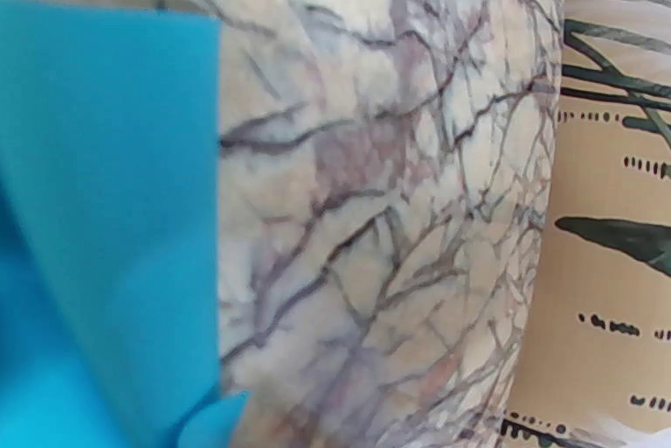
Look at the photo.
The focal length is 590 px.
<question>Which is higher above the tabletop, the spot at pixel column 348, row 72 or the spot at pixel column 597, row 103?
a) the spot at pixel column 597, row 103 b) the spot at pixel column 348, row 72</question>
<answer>a</answer>
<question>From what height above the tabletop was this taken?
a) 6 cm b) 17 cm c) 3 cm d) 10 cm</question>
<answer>d</answer>
